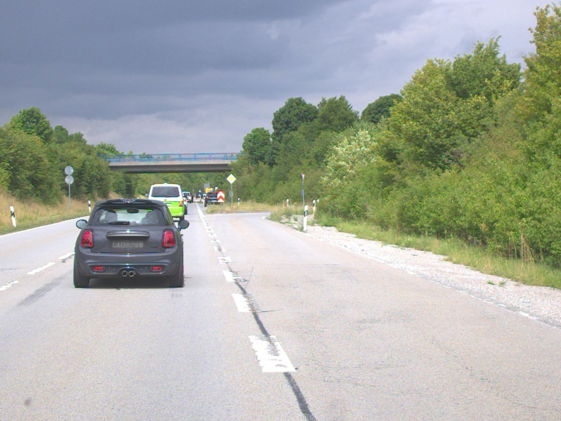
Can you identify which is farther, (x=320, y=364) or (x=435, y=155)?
(x=435, y=155)

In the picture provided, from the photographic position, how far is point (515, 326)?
15.9 metres

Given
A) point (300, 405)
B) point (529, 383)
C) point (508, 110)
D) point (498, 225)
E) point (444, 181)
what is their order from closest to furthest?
1. point (300, 405)
2. point (529, 383)
3. point (498, 225)
4. point (444, 181)
5. point (508, 110)

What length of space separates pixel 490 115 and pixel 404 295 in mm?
34231

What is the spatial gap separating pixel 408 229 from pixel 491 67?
323 inches

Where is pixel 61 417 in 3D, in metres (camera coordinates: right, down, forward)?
(-1.51, 1.42, 9.43)

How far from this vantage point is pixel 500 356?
13.0 m

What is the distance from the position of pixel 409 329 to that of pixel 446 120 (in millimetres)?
40106

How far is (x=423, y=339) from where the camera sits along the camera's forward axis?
47.5 feet

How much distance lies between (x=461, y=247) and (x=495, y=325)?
72.1ft

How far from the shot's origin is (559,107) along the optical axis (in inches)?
1538

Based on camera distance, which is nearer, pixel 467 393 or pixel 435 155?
pixel 467 393

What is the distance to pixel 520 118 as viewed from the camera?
4686cm

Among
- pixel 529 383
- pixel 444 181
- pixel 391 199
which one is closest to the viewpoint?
pixel 529 383

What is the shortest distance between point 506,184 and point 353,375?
2679 centimetres

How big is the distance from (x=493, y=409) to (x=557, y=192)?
20.9m

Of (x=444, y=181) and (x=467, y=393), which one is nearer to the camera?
(x=467, y=393)

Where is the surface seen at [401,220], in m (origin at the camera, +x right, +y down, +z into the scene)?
(4.72, 0.39, 53.83)

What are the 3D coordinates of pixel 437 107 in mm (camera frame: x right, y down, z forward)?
(6489, -4236, 56722)

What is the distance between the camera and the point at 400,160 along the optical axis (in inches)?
2548

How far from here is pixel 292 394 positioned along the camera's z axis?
1064cm

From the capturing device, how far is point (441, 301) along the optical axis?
1992cm

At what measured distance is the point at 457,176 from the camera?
47387 millimetres
